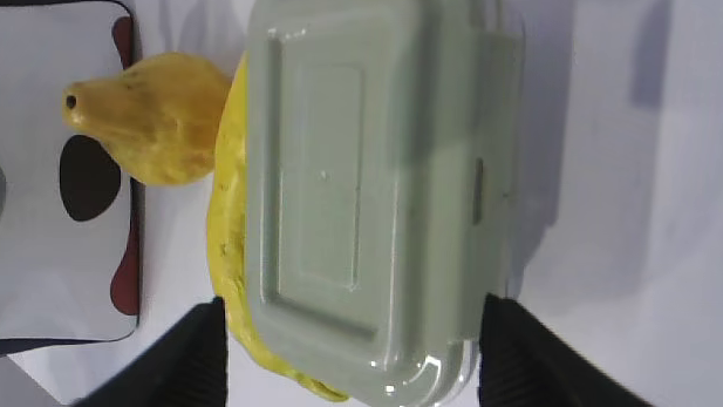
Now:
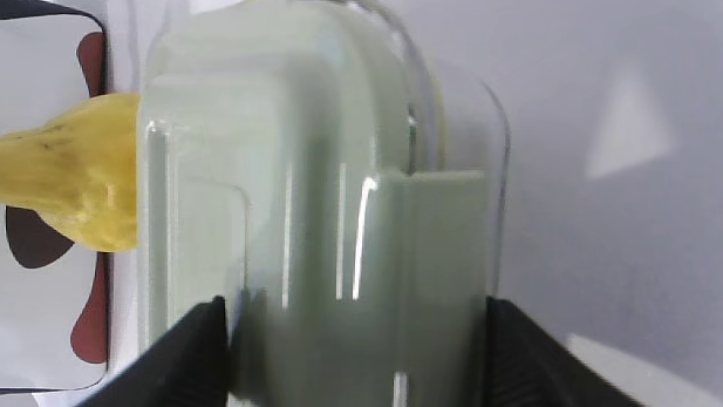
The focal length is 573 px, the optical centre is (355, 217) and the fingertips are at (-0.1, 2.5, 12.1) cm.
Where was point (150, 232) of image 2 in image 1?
[267, 122]
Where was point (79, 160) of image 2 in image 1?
[154, 98]
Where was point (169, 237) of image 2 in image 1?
[284, 124]
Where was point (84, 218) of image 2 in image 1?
[156, 150]
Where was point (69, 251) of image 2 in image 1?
[111, 206]
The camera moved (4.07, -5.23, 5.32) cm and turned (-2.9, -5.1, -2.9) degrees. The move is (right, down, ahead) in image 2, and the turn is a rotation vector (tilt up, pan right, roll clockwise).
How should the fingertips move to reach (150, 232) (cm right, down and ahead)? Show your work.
Match in image 1: (267, 122)
Lens distortion: small
Corrected for the turn = (267, 122) rotated by (2.9, 5.1, 2.9) degrees = (324, 90)
Disparity in x = 324 - 150 = 174 px
Pixels from centre = 324 - 355 = -31 px
Depth = (focal length · move right - pixels from centre · move ahead) / disparity = (573 · 4.07 - (-31) · 5.32) / 174 = (2332.11 - (-164.92)) / 174 = 2497.03 / 174 = 14.4 cm
Right of the camera = (x - centre x) · depth / focal length = (150 - 355) · 14.4 / 573 = -5.2 cm
Down from the camera = (y - centre y) · depth / focal length = (232 - 217) · 14.4 / 573 = 0.4 cm
From the fingertips = (right, down, depth) - fingertips = (-5.2, 0.4, 14.4) - (-0.1, 2.5, 12.1) = (-5.1, -2.1, 2.3) cm
Between the fingers? no
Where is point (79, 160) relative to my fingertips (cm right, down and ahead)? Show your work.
Match in image 1: (154, 98)
Lens distortion: small
Corrected for the turn = (154, 98) rotated by (2.9, 5.1, 2.9) degrees = (214, 62)
Disparity in x = 214 - 79 = 135 px
Pixels from centre = 214 - 355 = -141 px
Depth = (focal length · move right - pixels from centre · move ahead) / disparity = (573 · 4.07 - (-141) · 5.32) / 135 = (2332.11 - (-750.12)) / 135 = 3082.23 / 135 = 22.8 cm
Right of the camera = (x - centre x) · depth / focal length = (79 - 355) · 22.8 / 573 = -11.0 cm
Down from the camera = (y - centre y) · depth / focal length = (160 - 217) · 22.8 / 573 = -2.3 cm
From the fingertips = (right, down, depth) - fingertips = (-11.0, -2.3, 22.8) - (-0.1, 2.5, 12.1) = (-10.9, -4.8, 10.7) cm
Between the fingers? no
